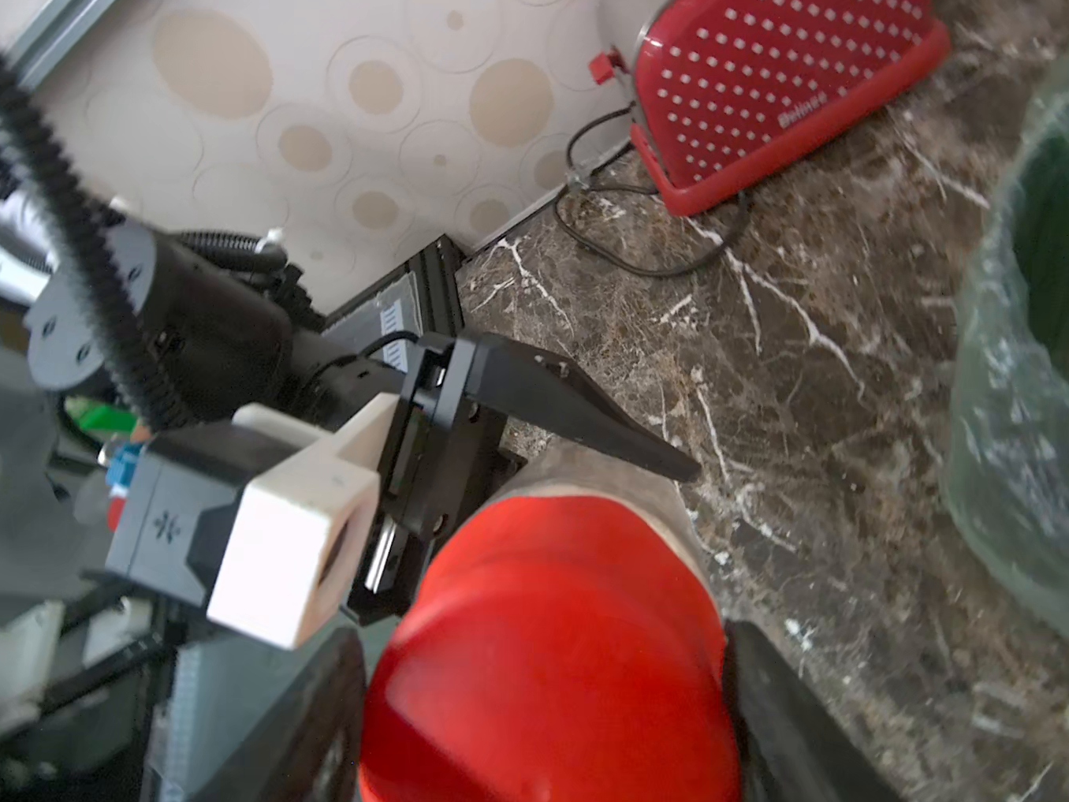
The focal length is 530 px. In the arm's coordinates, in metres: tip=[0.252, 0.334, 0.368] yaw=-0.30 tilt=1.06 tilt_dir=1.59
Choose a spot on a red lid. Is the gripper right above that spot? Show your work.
Red lid: at (551, 662)
Spot straight below the gripper: (546, 655)
Error right in the image ≈ 0.008 m
Error up in the image ≈ -0.001 m
Image right, in the arm's axes = (cos(yaw), sin(yaw)) = (cos(-0.30), sin(-0.30)) = (0.955, -0.296)
Image up, in the arm's axes = (-sin(yaw), cos(yaw)) = (0.296, 0.955)
Move = error right × image right + error up × image up = 0.008 × (0.955, -0.296) + (-0.001) × (0.296, 0.955) = (0.007, -0.003) m
Goal = tip + move = (0.252, 0.334) + (0.007, -0.003) = (0.259, 0.331) m
Length of the move = √(0.007² + (-0.003)²) = 0.008 m
Lined up (within 0.02 m)? 0.008 < 0.02, so yes
